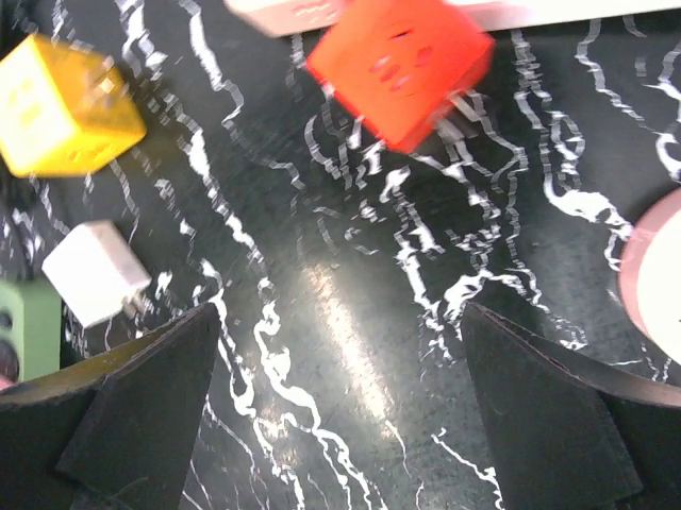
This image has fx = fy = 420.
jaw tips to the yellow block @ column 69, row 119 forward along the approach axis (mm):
136
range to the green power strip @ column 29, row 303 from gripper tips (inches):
11.7
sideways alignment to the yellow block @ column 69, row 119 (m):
left by 0.157
